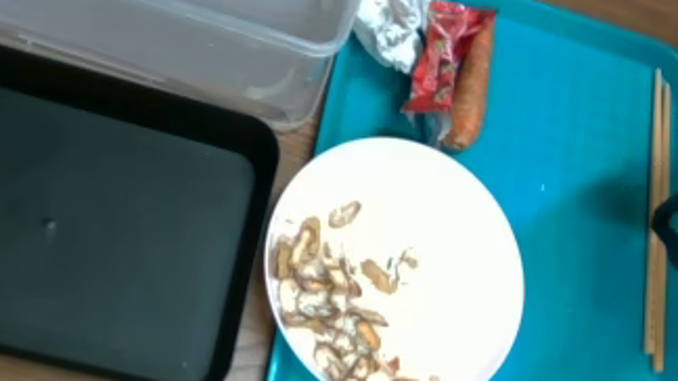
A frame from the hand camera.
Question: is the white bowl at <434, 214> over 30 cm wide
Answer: No.

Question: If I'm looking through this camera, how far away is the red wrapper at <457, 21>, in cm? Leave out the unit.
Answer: 50.2

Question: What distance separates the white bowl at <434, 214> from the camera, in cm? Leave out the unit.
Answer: 47.7

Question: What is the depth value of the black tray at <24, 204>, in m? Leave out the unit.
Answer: 0.441

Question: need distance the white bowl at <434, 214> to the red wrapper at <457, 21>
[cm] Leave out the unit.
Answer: 15.0

